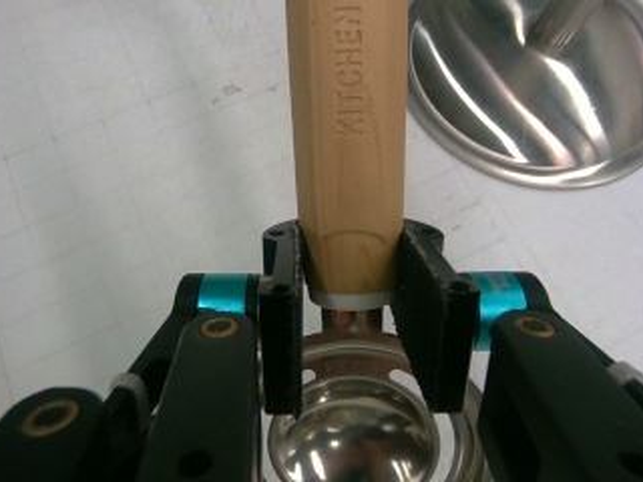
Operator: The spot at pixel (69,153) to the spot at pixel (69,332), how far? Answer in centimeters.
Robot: 8.6cm
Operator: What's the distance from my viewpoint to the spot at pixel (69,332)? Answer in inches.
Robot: 7.0in
